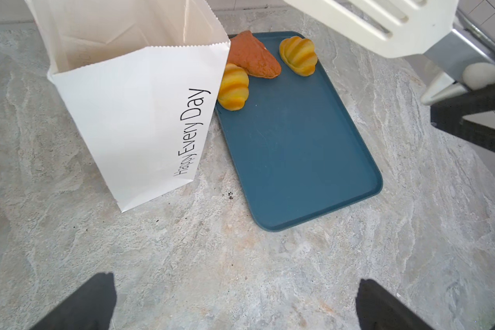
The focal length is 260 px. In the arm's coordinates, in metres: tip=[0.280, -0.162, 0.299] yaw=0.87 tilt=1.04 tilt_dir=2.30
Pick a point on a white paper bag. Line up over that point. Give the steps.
White paper bag: pixel (136, 72)
Spot straight below the gripper: (179, 303)
Offset right in the picture ≈ -0.056 m
Offset up in the picture ≈ 0.113 m
Picture right, in the arm's axes = (cos(yaw), sin(yaw)) = (cos(0.87), sin(0.87)) = (0.645, 0.764)
Picture up, in the arm's axes = (-sin(yaw), cos(yaw)) = (-0.764, 0.645)
Move = offset right × picture right + offset up × picture up = -0.056 × (0.645, 0.764) + 0.113 × (-0.764, 0.645) = (-0.122, 0.030) m
New position = tip + move = (0.280, -0.162) + (-0.122, 0.030) = (0.158, -0.132) m
Distance to move = √((-0.122)² + 0.030²) = 0.126 m
Lined up before the move (within 0.02 m)? 0.126 ≥ 0.02, so no
